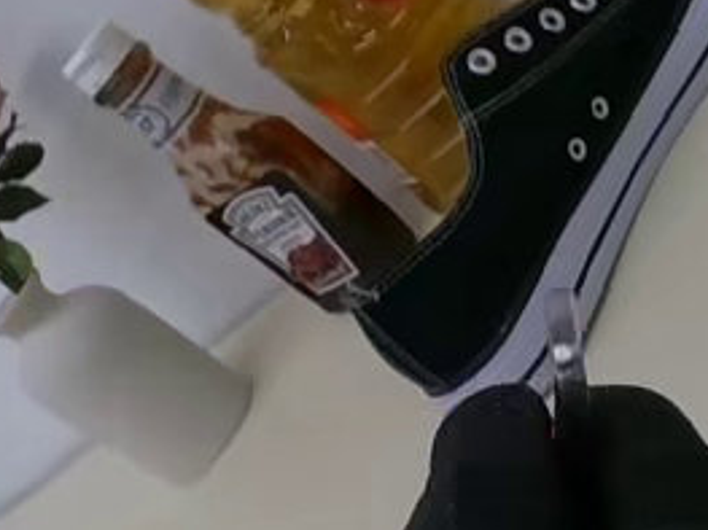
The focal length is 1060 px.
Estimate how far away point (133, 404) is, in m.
0.584
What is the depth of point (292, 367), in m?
0.609
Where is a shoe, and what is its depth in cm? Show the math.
Location: (580, 87)
Endpoints: (448, 67), (653, 175)
Apparent size = sqrt((653 - 448)^2 + (175 - 67)^2) = 232 px
True size: about 9.4 cm
Distance = focal length * true size / apparent size = 1060 * 9.4 / 232 = 42.9 cm
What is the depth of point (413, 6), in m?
0.483
